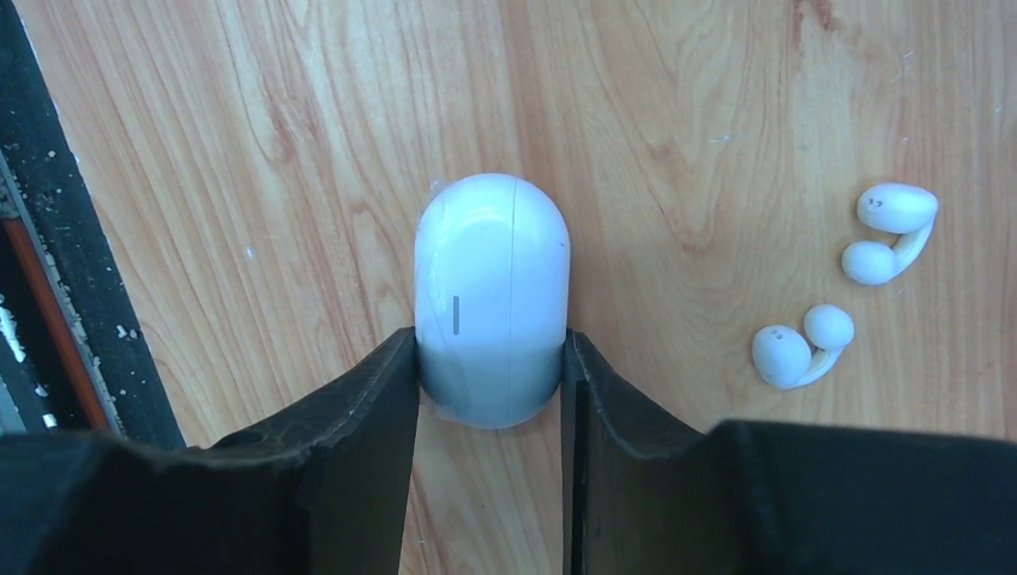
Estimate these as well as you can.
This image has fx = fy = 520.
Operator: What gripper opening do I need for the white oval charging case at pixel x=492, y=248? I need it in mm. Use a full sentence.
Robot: In reality, the white oval charging case at pixel x=492, y=248 is 38mm wide.
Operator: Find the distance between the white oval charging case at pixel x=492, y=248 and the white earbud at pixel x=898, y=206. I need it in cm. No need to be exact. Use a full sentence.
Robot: The white oval charging case at pixel x=492, y=248 and the white earbud at pixel x=898, y=206 sit about 11cm from each other.
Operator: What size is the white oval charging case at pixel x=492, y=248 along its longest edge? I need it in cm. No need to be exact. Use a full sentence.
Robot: The span of the white oval charging case at pixel x=492, y=248 along its longest direction is 7cm.
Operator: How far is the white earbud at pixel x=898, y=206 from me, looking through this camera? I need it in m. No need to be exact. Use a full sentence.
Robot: The range from the camera to the white earbud at pixel x=898, y=206 is 0.13m.
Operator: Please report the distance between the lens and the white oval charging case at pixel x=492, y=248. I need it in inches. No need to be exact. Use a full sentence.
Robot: The camera is separated from the white oval charging case at pixel x=492, y=248 by 5in.
